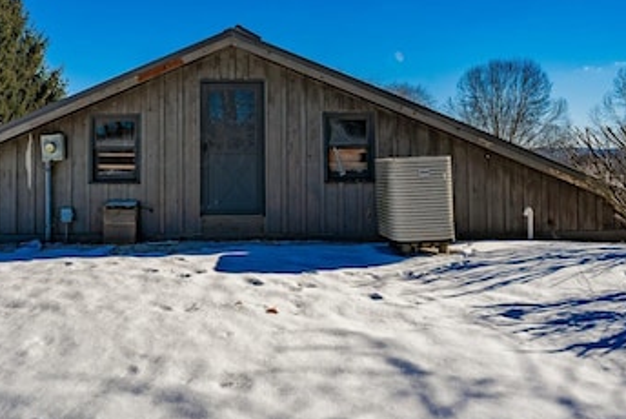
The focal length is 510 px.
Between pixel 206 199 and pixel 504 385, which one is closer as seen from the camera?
pixel 504 385

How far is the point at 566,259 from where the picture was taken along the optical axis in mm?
5893

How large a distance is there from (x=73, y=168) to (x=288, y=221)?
3.01 m

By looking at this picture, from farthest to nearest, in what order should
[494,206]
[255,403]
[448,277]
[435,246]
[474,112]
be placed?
[474,112] > [494,206] > [435,246] > [448,277] > [255,403]

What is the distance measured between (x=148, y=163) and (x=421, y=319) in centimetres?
436

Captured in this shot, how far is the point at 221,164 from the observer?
6.87 m

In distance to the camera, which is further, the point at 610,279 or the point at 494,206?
the point at 494,206

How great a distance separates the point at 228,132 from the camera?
684 cm

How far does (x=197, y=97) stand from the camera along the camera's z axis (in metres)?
6.70

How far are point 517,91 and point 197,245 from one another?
27.2m

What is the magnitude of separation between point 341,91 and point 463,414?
5.12m

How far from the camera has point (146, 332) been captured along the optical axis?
10.8 ft

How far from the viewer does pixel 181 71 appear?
6645 millimetres

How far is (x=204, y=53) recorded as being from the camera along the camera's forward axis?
6566 mm

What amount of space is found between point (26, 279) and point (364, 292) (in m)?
3.03

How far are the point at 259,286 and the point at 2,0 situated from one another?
51.1ft

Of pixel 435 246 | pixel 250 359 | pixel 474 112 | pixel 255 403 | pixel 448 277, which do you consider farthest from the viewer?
pixel 474 112

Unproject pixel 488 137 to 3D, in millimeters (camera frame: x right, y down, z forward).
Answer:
(2228, -978, 6996)

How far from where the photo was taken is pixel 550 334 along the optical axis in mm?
3716

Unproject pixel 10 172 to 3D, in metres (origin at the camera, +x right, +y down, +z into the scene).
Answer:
(-4.09, -0.49, 6.32)

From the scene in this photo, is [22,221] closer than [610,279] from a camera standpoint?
No

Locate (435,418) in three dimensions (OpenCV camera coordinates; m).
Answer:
(0.53, 0.92, 2.54)

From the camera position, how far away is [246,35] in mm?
6590
